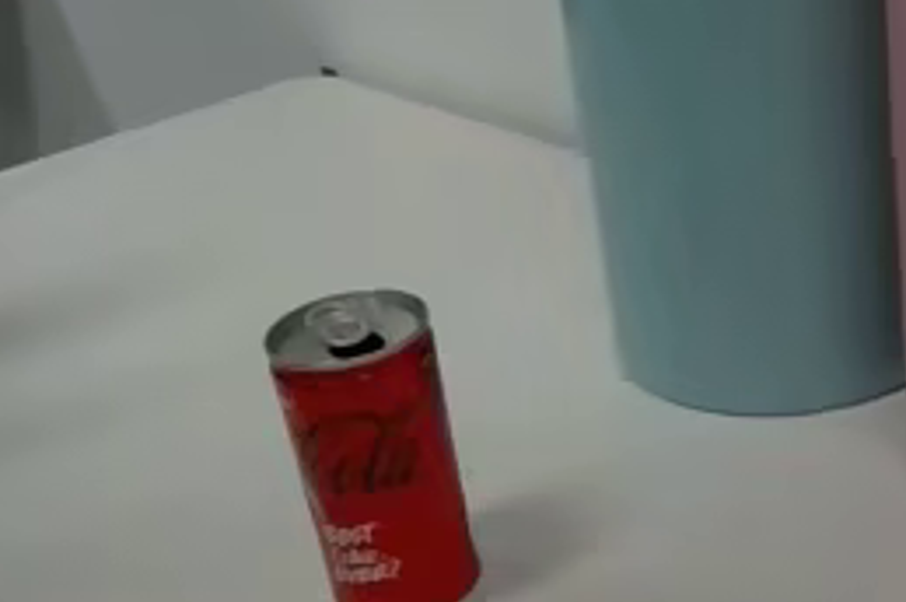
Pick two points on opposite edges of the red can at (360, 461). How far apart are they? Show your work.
Actual span ≈ 4.7 cm
Edges: (302, 476), (448, 439)
Span in the image = √((448 − 302)² + (476 − 439)²) = 151 px
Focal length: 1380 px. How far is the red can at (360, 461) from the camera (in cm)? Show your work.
Distance from the camera = focal length × actual span / span in the image = 1380 × 4.7 / 151 = 43.0 cm
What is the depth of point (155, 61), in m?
1.426
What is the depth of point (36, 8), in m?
1.681
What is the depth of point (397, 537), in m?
0.442
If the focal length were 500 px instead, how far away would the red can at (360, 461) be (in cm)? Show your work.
Distance from the camera = focal length × actual span / span in the image = 500 × 4.7 / 151 = 15.6 cm
